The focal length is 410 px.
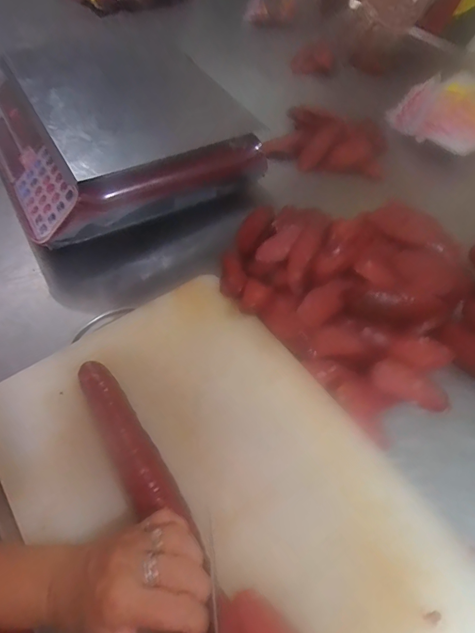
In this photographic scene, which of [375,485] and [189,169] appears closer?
[375,485]

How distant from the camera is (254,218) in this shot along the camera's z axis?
0.57 m

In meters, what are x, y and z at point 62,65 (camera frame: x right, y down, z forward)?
(-0.280, -0.401, 0.648)

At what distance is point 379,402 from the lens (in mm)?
422

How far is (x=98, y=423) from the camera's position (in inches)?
14.63

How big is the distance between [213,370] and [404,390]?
20.0cm

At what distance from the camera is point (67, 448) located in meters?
0.38

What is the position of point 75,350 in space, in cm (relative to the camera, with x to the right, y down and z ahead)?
(-17.5, 3.7, 43.5)

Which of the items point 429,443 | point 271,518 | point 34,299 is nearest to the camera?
point 271,518

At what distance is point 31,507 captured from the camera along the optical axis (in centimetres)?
35.3

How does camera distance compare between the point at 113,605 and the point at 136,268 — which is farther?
the point at 136,268

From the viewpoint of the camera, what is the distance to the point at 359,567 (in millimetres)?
334

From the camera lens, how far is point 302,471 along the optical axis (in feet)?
1.24

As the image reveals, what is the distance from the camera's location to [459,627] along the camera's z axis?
0.31 m

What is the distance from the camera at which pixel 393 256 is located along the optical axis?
0.48m

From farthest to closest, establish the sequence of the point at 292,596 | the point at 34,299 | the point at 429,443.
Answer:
the point at 34,299, the point at 429,443, the point at 292,596

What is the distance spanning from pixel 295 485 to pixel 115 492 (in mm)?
159

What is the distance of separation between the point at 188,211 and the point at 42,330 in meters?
0.25

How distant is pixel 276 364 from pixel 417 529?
0.19 metres

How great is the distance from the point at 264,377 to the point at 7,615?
280 mm

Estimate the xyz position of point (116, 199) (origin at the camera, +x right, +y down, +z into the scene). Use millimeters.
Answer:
(-151, -146, 507)

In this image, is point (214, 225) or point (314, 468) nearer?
point (314, 468)

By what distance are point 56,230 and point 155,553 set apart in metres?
0.38
